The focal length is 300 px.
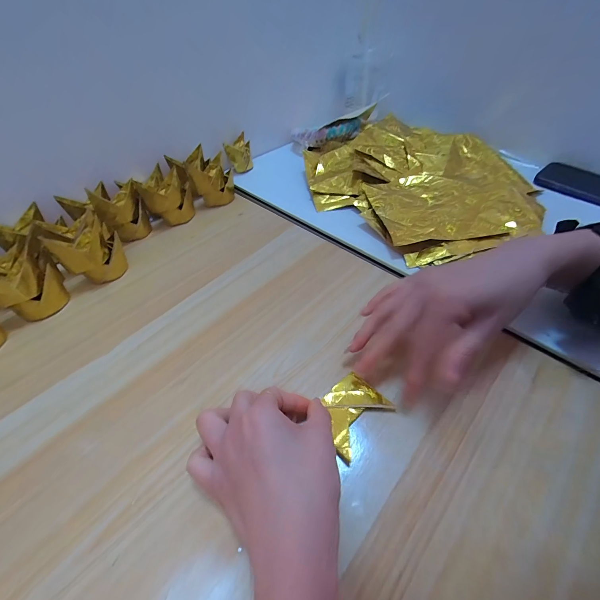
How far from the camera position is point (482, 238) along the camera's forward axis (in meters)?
0.352

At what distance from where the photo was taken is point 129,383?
271mm

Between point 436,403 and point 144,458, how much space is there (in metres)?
0.232

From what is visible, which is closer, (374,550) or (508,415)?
(374,550)

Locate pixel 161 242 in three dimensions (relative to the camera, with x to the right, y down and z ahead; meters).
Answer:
(-0.189, -0.079, 0.411)

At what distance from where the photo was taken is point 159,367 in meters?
0.280

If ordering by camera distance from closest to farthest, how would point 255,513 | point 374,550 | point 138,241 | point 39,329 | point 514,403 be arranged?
1. point 255,513
2. point 374,550
3. point 514,403
4. point 39,329
5. point 138,241

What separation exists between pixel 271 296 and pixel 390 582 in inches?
9.78

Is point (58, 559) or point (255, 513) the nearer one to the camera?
point (255, 513)

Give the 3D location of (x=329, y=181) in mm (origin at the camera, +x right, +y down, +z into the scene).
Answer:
(44, -176, 447)

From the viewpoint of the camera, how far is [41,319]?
32.4 centimetres

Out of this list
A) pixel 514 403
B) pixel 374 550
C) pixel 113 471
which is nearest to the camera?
pixel 374 550

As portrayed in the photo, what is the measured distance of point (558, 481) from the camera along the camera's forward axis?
212 millimetres

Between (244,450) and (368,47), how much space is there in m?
0.664

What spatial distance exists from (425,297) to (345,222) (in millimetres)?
215

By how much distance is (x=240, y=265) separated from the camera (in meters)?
0.377

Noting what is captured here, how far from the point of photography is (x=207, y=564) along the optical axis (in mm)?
187

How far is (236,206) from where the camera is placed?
1.508 ft

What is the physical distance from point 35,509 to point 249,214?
38.0cm

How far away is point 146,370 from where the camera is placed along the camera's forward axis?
0.912 ft

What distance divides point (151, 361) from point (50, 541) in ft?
0.443

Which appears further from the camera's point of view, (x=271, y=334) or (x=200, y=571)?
(x=271, y=334)

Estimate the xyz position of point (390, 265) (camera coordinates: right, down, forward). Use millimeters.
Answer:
(106, -41, 352)
